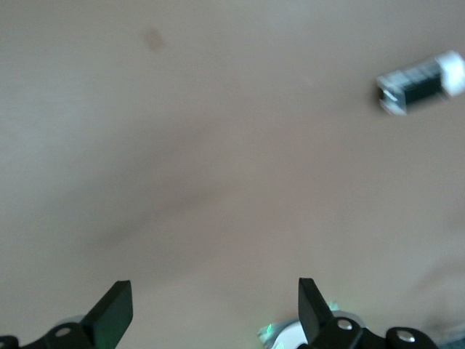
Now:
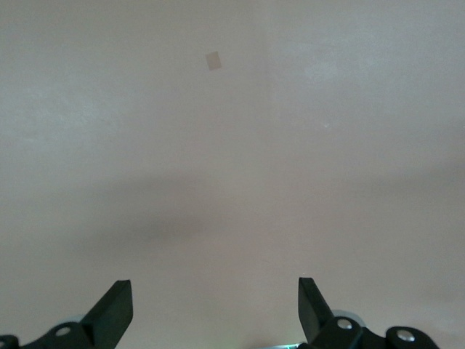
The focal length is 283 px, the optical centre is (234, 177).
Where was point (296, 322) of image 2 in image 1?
[325, 284]
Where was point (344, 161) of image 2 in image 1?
[338, 112]
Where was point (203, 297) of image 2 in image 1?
[226, 289]
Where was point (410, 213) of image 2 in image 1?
[423, 147]
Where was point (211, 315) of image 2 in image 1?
[239, 302]
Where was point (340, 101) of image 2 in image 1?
[316, 43]
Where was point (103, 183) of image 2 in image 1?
[81, 214]
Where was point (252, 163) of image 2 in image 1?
[234, 146]
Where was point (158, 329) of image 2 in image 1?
[192, 328]
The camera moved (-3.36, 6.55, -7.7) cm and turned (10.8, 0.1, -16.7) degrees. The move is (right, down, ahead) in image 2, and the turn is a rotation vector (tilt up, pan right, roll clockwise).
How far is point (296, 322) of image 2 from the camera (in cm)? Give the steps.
In image 1: (325, 284)
Lens distortion: small
Without the rotation = (325, 284) rotated by (-10.8, -0.1, 16.7) degrees = (288, 375)
Disparity in y = 375 - 322 = 53 px
Pixels from centre = 375 - 177 = 198 px
Depth = (focal length * move down - pixels from centre * move ahead) / disparity = (283 * 6.55 - 198 * (-7.7)) / 53 = (1853.65 - (-1524.6)) / 53 = 3378.25 / 53 = 63.7 cm
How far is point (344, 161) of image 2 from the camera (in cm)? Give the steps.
In image 1: (338, 112)
Lens distortion: small
Without the rotation = (338, 112) rotated by (-10.8, -0.1, 16.7) degrees = (342, 197)
Disparity in y = 197 - 161 = 36 px
Pixels from centre = 197 - 177 = 20 px
Depth = (focal length * move down - pixels from centre * move ahead) / disparity = (283 * 6.55 - 20 * (-7.7)) / 36 = (1853.65 - (-154)) / 36 = 2007.65 / 36 = 55.8 cm
